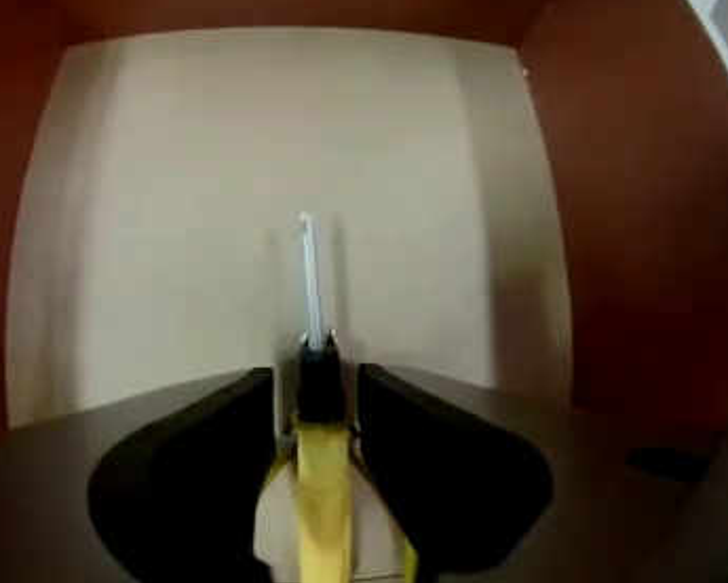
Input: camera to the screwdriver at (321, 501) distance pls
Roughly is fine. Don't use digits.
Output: ten centimetres
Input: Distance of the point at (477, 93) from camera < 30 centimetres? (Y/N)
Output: Y
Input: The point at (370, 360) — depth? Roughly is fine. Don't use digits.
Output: thirteen centimetres
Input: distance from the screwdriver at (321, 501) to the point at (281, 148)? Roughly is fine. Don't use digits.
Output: thirteen centimetres
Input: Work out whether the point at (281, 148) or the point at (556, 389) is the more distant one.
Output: the point at (556, 389)
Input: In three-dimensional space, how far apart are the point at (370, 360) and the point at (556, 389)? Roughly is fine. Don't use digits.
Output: nine centimetres
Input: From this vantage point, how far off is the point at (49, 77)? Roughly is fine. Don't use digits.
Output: ten centimetres
